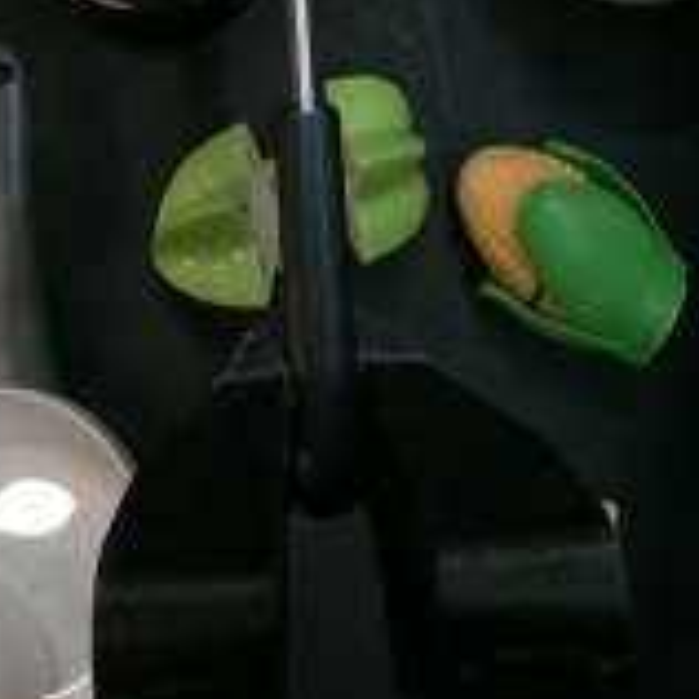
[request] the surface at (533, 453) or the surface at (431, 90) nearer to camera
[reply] the surface at (533, 453)
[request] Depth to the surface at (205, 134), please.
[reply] 10.4 inches
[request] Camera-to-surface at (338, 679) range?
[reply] 10.4 inches
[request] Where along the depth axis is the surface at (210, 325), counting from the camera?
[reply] 10.4 inches
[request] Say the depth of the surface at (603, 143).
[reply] 10.7 inches
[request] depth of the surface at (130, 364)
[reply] 10.3 inches
